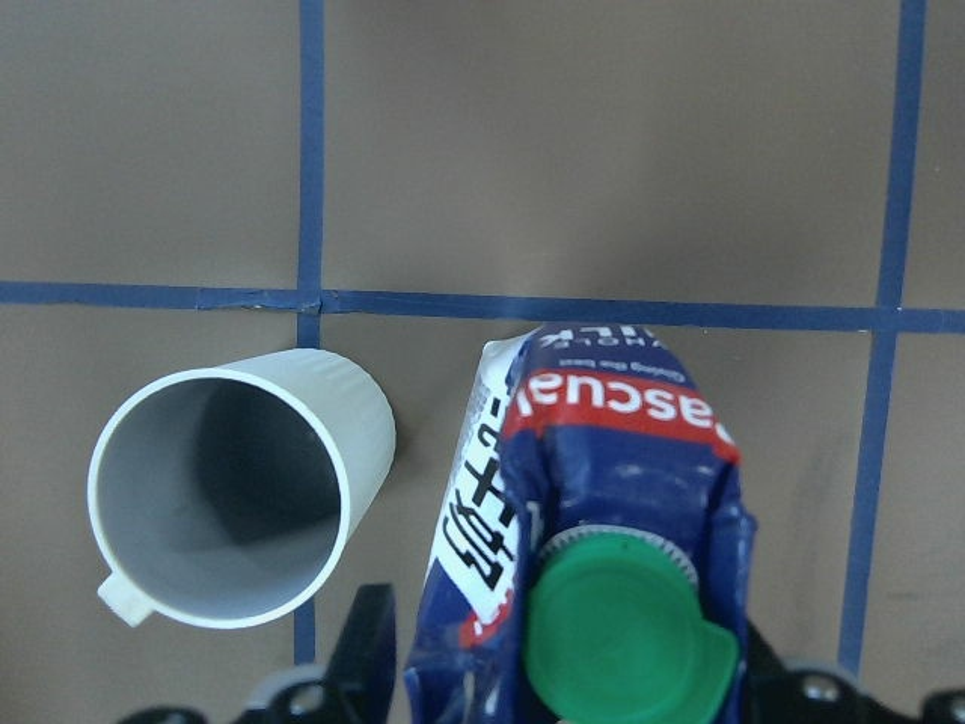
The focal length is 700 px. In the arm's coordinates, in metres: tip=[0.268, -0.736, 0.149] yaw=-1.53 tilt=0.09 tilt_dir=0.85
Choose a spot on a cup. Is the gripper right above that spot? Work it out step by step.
Cup: at (235, 474)
Going straight down, the gripper lands at: (537, 614)
Offset right in the picture ≈ -0.128 m
Offset up in the picture ≈ 0.007 m
Picture right, in the arm's axes = (cos(yaw), sin(yaw)) = (cos(-1.53), sin(-1.53)) = (0.041, -0.999)
Picture up, in the arm's axes = (-sin(yaw), cos(yaw)) = (0.999, 0.041)
Move = offset right · picture right + offset up · picture up = -0.128 · (0.041, -0.999) + 0.007 · (0.999, 0.041) = (0.002, 0.128) m
Target = tip + move = (0.268, -0.736) + (0.002, 0.128) = (0.270, -0.608) m
Distance to move = √(0.002² + 0.128²) = 0.128 m
Lined up (within 0.02 m)? 0.128 ≥ 0.02, so no
